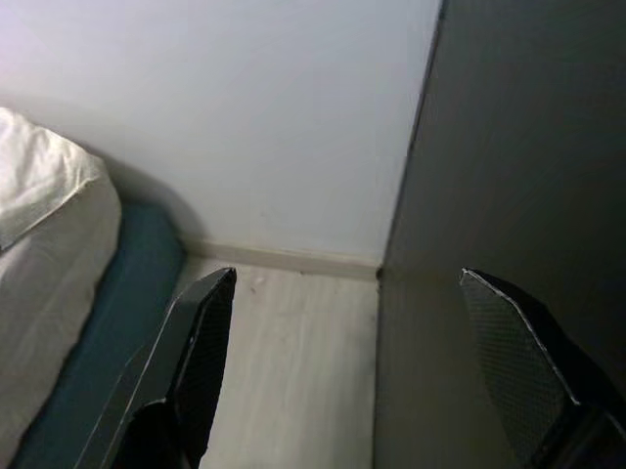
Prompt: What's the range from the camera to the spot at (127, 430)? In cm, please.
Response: 6.0 centimetres

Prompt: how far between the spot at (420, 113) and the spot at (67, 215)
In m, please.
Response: 0.544 metres

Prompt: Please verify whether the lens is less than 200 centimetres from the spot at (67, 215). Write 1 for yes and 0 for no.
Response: 1

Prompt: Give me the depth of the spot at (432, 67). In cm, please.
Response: 47.2 centimetres

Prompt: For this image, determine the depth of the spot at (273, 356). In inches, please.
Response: 32.9 inches

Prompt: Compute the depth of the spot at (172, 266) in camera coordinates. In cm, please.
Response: 90.7 centimetres

